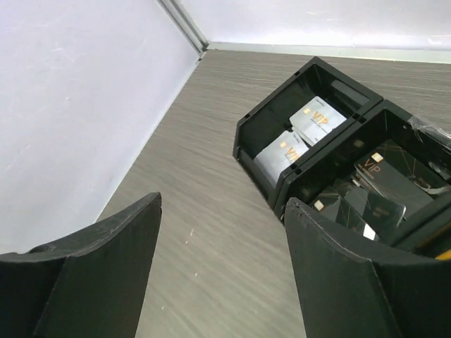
**Question:** is the gripper right of the white credit card seen at (317, 119)
**Answer:** No.

**Question:** Depth to the white credit card seen at (317, 119), please. Answer in centimeters. Just the number.
**Answer:** 39.2

